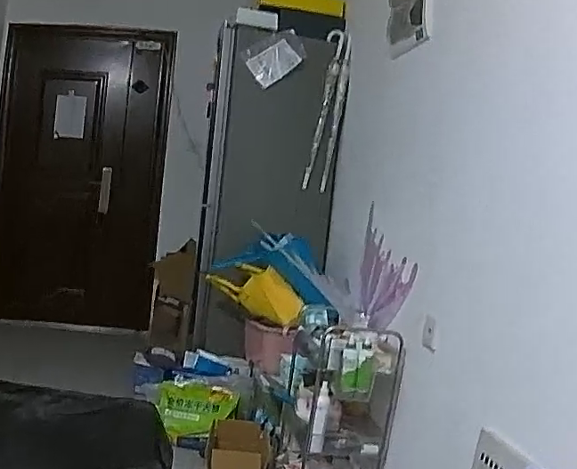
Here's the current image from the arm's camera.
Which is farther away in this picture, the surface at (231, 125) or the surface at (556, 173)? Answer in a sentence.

For the surface at (231, 125) versus the surface at (556, 173), the deeper object is the surface at (231, 125).

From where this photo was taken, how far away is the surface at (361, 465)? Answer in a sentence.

In this image, the depth of the surface at (361, 465) is roughly 197cm.

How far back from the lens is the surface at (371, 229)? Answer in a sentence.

The surface at (371, 229) lies at roughly 242cm from the camera.

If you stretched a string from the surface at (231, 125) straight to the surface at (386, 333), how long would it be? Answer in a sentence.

A straight line from the surface at (231, 125) to the surface at (386, 333) would be 132cm long.

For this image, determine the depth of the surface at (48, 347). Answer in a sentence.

As far as I can tell, the surface at (48, 347) is 395cm from the camera.

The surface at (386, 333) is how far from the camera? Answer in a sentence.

The camera is separated from the surface at (386, 333) by 194cm.

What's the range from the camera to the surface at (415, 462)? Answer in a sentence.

Relative to the camera, the surface at (415, 462) sits at a depth of 174cm.

